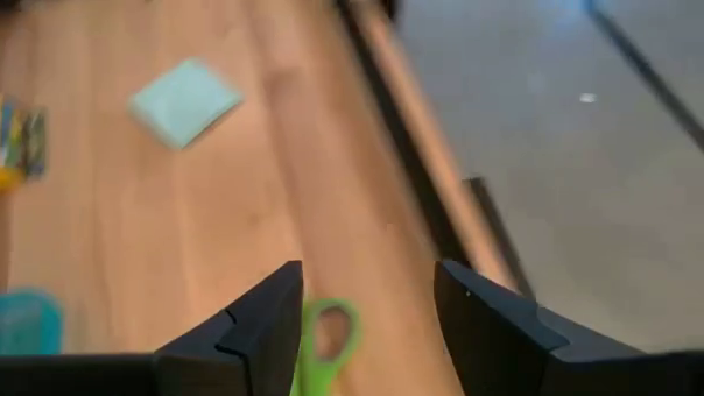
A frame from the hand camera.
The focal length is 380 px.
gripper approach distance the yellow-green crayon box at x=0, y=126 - 9.1 inches
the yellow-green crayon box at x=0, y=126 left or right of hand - left
